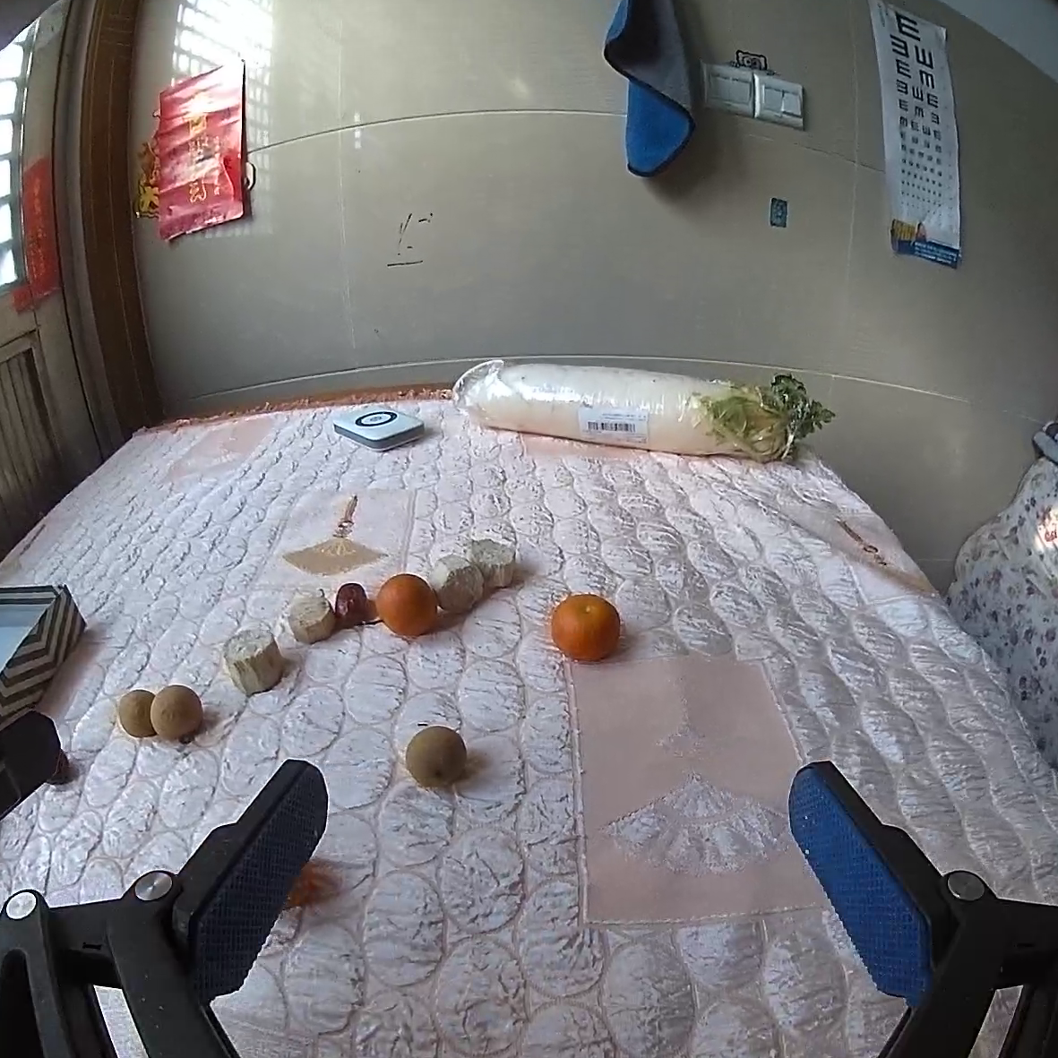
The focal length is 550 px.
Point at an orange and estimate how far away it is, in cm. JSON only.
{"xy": [587, 623], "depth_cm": 26.2}
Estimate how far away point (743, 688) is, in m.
0.257
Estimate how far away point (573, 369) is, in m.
0.459
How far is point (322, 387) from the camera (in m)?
0.765
